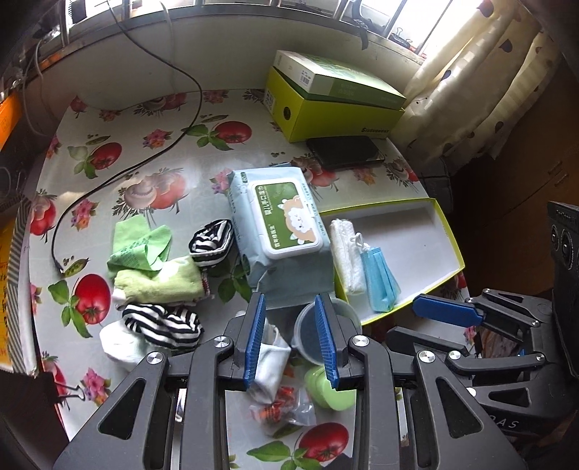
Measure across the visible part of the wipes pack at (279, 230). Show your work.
Actual size ~ 16.7 cm
Edge pixels: (264, 168), (299, 304)
Apparent size = sqrt((299 - 264)**2 + (304 - 168)**2) = 140 px
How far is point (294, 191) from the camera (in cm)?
25.2
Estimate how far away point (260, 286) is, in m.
0.224
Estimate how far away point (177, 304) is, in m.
0.214
